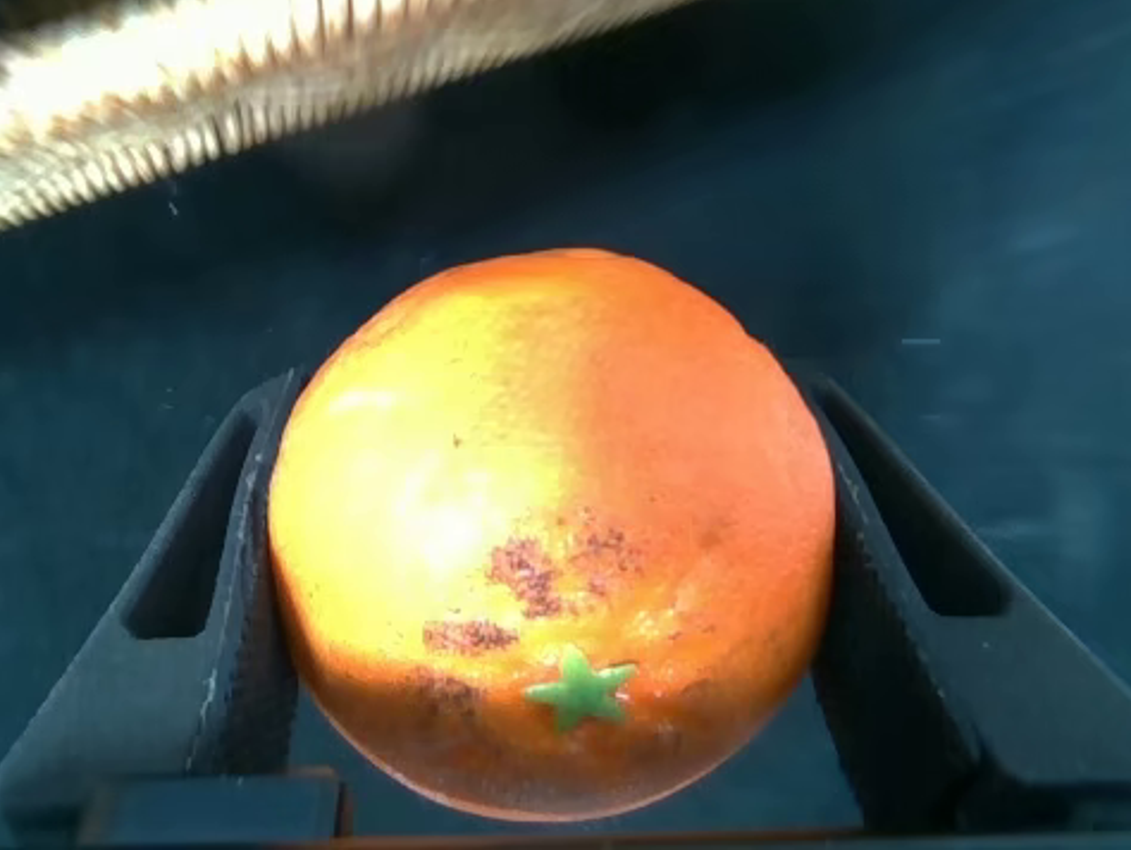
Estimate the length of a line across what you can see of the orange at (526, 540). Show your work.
Real size ≈ 6.3 cm
Edge pixels: (280, 582), (830, 490)
Apparent size = √((830 - 280)² + (582 - 490)²) = 558 px
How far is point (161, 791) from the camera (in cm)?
6.2
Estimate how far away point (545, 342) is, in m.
0.083
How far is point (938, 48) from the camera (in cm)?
13.8
